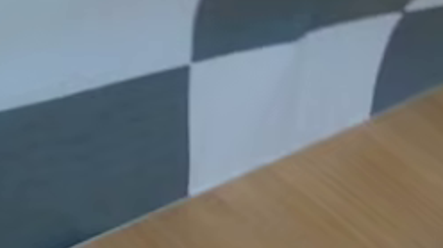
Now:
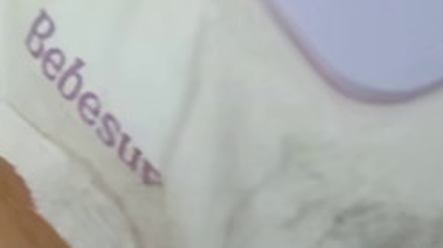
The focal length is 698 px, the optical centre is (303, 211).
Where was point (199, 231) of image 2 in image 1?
out of view
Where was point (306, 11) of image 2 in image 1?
out of view
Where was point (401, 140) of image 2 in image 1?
out of view
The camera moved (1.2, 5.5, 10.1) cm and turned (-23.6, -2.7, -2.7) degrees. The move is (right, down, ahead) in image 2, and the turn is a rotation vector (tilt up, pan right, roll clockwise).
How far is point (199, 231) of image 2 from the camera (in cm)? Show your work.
Match in image 1: out of view, so can't triangulate
Estimated depth ~ 11.5 cm
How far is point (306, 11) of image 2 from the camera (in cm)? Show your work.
Match in image 1: out of view, so can't triangulate
Estimated depth ~ 12.5 cm
